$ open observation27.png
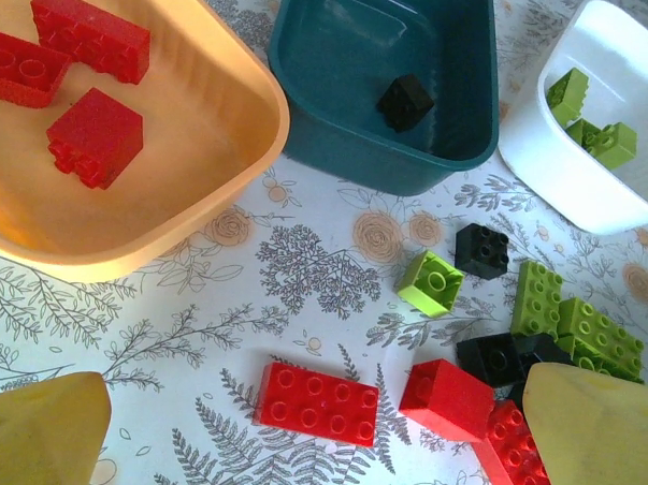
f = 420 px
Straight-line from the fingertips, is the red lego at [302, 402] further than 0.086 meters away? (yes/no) Yes.
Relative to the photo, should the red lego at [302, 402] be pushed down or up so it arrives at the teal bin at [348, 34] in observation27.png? Up.
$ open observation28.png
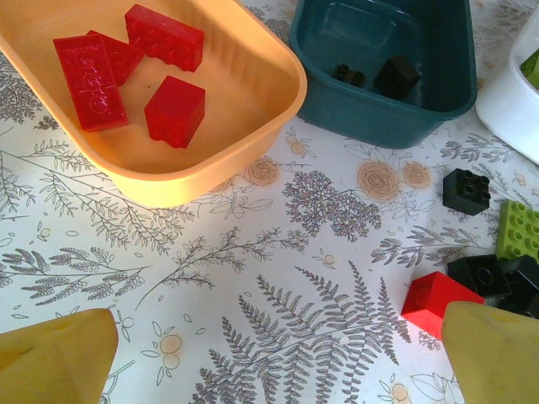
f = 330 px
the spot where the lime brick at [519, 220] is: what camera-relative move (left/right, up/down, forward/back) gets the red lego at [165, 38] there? Right: 0.312 meters, down: 0.156 meters and forward: 0.013 meters.
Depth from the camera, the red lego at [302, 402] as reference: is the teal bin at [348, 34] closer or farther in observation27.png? Farther.
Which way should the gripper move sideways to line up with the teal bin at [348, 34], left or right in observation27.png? Right.
